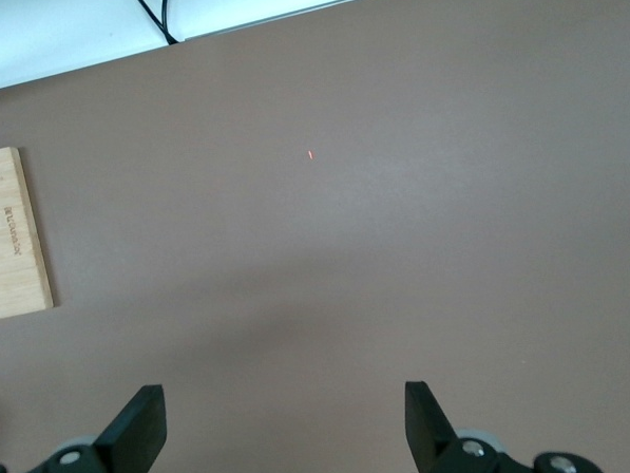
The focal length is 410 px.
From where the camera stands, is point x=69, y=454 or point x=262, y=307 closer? point x=69, y=454
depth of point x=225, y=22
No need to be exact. around 57 cm
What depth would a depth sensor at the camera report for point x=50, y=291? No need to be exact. around 59 cm
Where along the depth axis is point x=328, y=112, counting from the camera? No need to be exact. around 57 cm
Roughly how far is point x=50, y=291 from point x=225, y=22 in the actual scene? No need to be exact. around 46 cm
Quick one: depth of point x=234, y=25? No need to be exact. around 57 cm
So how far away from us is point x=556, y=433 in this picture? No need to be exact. around 57 cm
